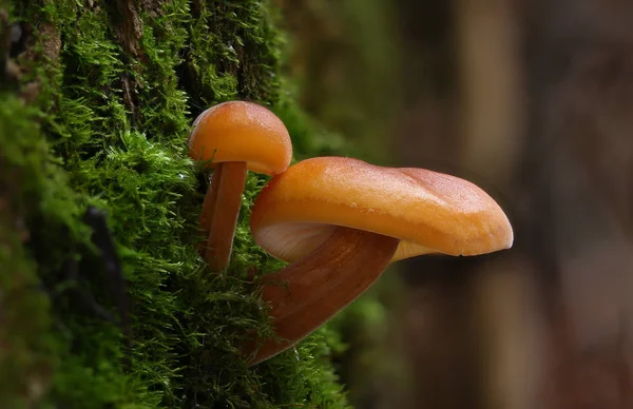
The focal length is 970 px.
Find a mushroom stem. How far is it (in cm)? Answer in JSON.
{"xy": [322, 285], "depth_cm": 15.1}
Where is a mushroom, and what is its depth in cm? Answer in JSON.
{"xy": [358, 235], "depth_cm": 15.1}
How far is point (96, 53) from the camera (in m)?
0.14
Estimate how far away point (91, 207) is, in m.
0.13
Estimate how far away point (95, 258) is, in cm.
12.5
